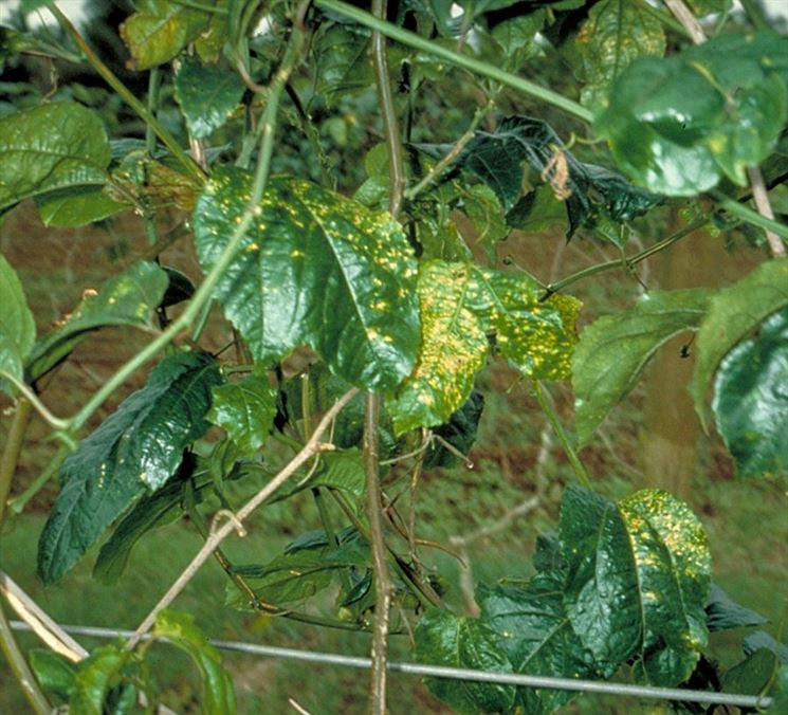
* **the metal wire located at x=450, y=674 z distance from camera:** 80.6 cm
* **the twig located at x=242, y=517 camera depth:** 78.0 cm
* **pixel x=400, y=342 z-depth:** 71.8 cm
